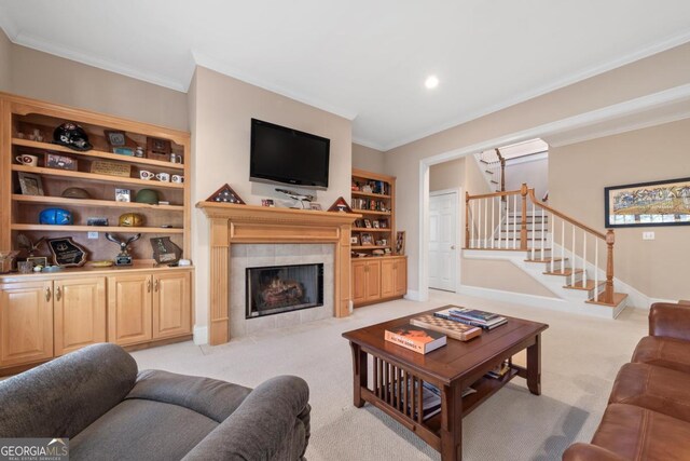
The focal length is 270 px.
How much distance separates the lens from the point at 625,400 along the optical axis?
1.17 meters

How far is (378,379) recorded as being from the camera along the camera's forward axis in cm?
176

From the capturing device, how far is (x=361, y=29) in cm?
243

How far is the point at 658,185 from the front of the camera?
4070mm

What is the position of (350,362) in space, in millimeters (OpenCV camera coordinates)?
(52, 1157, 2418)

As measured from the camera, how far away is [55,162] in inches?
100

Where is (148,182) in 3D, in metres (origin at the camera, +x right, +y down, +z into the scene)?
(-2.04, -0.49, 2.85)

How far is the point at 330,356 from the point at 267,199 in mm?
1862

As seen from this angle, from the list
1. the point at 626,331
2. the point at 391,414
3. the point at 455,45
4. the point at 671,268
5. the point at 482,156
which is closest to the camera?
the point at 391,414

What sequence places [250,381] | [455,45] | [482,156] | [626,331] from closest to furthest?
[250,381]
[455,45]
[626,331]
[482,156]

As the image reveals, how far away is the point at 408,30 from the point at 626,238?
4749 millimetres

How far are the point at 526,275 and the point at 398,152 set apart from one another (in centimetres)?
301

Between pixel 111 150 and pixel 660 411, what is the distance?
438 centimetres

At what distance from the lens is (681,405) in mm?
1081

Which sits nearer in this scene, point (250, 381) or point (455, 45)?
point (250, 381)

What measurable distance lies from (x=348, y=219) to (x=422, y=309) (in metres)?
1.79

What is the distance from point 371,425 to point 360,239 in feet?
11.0

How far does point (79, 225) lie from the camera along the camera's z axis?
2703 millimetres

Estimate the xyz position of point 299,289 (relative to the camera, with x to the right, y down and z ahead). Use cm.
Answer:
(-59, 77, 355)

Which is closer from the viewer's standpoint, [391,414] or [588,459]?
[588,459]

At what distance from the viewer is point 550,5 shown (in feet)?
7.04

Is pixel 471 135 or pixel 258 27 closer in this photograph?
pixel 258 27

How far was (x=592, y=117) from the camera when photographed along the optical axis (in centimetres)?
289
